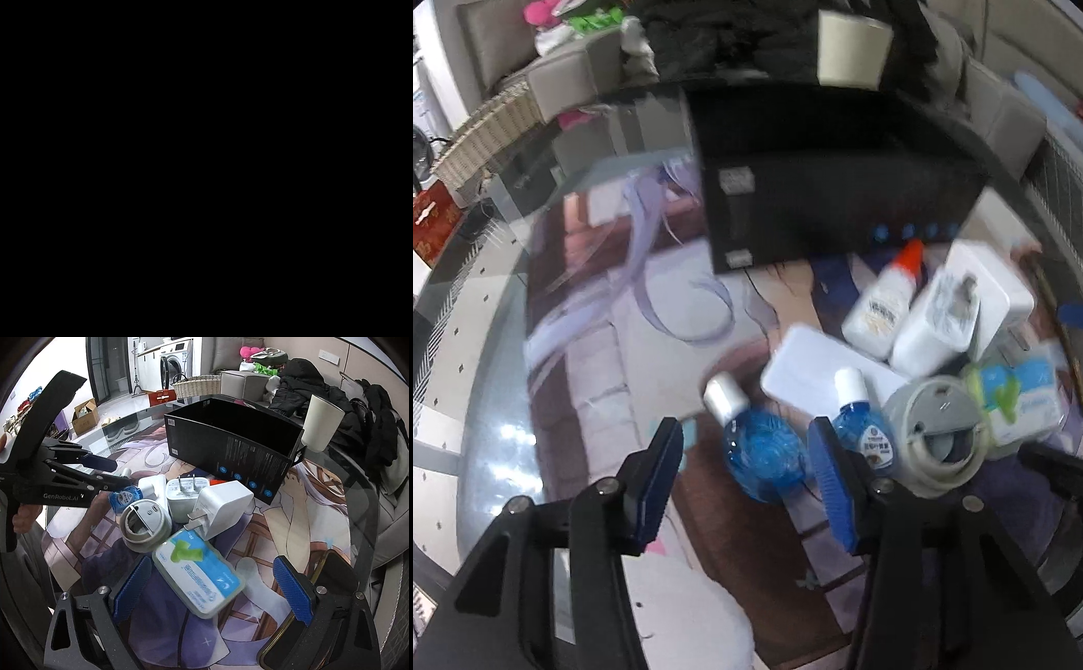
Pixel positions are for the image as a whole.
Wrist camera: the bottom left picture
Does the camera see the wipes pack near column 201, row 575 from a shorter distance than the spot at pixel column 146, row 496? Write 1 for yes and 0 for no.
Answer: 1
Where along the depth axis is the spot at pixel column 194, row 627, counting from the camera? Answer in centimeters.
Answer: It's 11.3 cm away.
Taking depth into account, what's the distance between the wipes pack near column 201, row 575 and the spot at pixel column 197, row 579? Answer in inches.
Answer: It comes to 0.2 in.
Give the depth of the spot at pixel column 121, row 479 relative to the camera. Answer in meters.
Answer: I'd estimate 0.151 m.
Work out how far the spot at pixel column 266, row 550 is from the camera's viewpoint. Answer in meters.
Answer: 0.157 m, roughly.
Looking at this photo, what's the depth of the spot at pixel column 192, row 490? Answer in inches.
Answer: Looks like 5.6 in.
